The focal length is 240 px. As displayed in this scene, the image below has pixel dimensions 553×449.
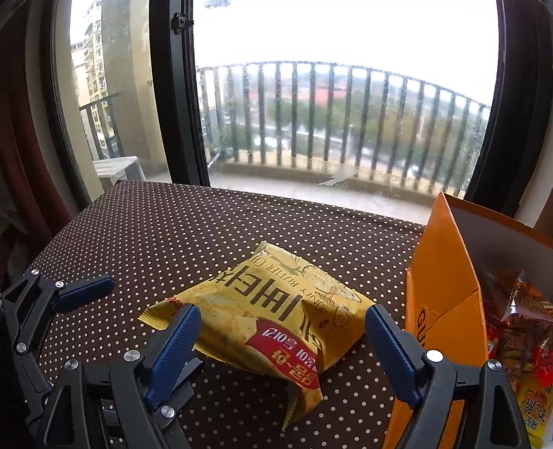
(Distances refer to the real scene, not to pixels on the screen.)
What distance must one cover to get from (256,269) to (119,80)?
2.59m

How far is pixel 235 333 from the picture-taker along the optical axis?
0.430ft

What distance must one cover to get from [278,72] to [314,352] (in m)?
0.49

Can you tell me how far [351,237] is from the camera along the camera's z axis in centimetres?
30.7

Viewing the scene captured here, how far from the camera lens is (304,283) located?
174 millimetres

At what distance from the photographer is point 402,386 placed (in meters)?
0.06

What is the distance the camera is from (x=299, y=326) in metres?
0.15

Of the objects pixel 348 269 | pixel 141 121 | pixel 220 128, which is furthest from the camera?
pixel 141 121

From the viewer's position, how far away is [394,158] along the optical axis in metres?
0.45

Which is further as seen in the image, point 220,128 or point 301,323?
point 220,128

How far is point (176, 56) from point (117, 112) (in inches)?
86.70

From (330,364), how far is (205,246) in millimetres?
210

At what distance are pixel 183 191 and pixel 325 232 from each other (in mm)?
270

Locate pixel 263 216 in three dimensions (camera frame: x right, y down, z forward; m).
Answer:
(-0.020, -0.012, 0.348)

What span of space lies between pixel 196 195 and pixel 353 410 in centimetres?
38.6

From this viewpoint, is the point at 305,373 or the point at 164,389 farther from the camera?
the point at 305,373

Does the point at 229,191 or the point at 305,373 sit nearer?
the point at 305,373

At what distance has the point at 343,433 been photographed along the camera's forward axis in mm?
124

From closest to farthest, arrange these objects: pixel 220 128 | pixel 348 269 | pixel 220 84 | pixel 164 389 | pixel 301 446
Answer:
pixel 164 389, pixel 301 446, pixel 348 269, pixel 220 84, pixel 220 128

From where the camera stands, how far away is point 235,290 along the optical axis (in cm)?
15.7

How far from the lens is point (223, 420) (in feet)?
0.45

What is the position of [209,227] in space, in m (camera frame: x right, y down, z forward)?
(-0.095, 0.003, 0.329)

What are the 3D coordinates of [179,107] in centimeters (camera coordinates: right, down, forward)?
(-23.1, -28.3, 48.5)
